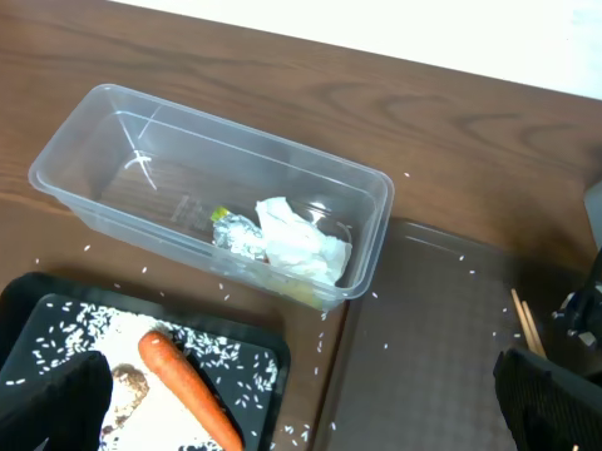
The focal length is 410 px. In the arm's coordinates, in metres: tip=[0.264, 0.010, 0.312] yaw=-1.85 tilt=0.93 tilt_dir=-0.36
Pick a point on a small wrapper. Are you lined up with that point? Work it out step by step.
Small wrapper: at (236, 232)
Spot straight below the gripper: (264, 417)
Offset right in the picture: about -0.040 m
Offset up in the picture: about 0.177 m
Picture right, in the arm's axes = (cos(yaw), sin(yaw)) = (cos(-1.85), sin(-1.85)) = (-0.276, -0.961)
Picture up, in the arm's axes = (-sin(yaw), cos(yaw)) = (0.961, -0.276)
Move = offset right * picture right + offset up * picture up = -0.040 * (-0.276, -0.961) + 0.177 * (0.961, -0.276) = (0.181, -0.010) m
Goal = tip + move = (0.264, 0.010) + (0.181, -0.010) = (0.445, 0.000) m
Distance to move = sqrt(0.181^2 + (-0.010)^2) = 0.181 m
Lined up (within 0.02 m)? 0.181 >= 0.02, so no
